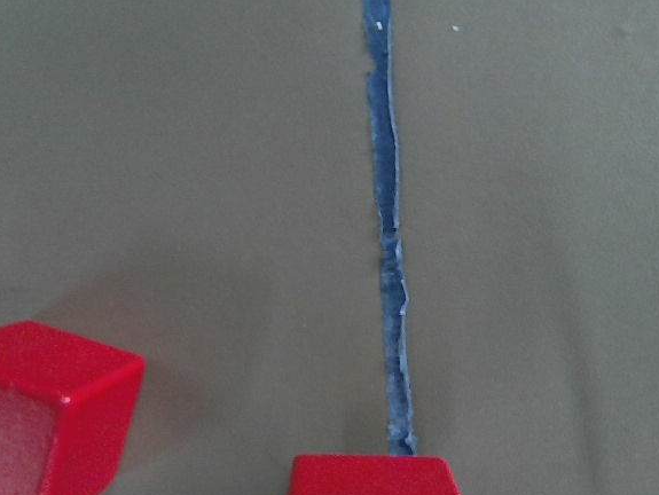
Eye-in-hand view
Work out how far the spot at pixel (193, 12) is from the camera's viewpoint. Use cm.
In camera coordinates, the spot at pixel (193, 12) has a depth of 19.0 cm.
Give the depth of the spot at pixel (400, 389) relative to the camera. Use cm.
From where the picture was taken, the spot at pixel (400, 389) is about 18.7 cm away.
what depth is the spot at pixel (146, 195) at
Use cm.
The spot at pixel (146, 195) is at a depth of 19.3 cm.
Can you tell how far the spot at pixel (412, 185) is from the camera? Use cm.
The depth of the spot at pixel (412, 185) is 18.5 cm.
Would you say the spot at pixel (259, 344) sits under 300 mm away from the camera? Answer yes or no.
yes
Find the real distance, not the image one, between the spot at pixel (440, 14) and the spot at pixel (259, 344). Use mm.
The estimated distance from the spot at pixel (259, 344) to the spot at pixel (440, 14) is 132 mm.
